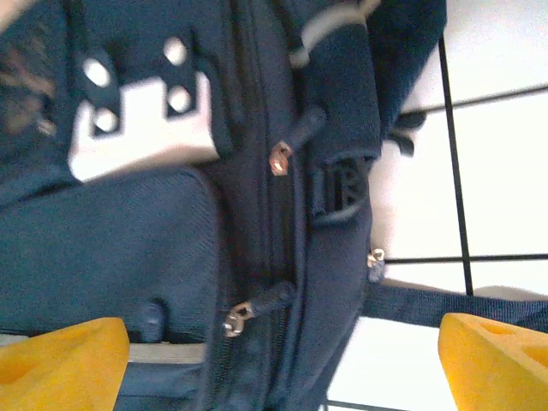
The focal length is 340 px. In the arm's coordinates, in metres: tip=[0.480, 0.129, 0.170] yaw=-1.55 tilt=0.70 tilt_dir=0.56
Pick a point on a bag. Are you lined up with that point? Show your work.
Bag: pixel (227, 257)
Where the gripper would land if lowered straight down: (356, 290)
Error right in the picture ~ -0.058 m
Error up in the picture ~ 0.020 m
Picture right, in the arm's axes = (cos(yaw), sin(yaw)) = (cos(-1.55), sin(-1.55)) = (0.021, -1.000)
Picture up, in the arm's axes = (-sin(yaw), cos(yaw)) = (1.000, 0.021)
Move = error right * picture right + error up * picture up = -0.058 * (0.021, -1.000) + 0.020 * (1.000, 0.021) = (0.019, 0.058) m
Goal = tip + move = (0.480, 0.129) + (0.019, 0.058) = (0.499, 0.187) m
Distance to move = sqrt(0.019**2 + 0.058**2) = 0.061 m
Lined up (within 0.02 m)? 0.061 >= 0.02, so no
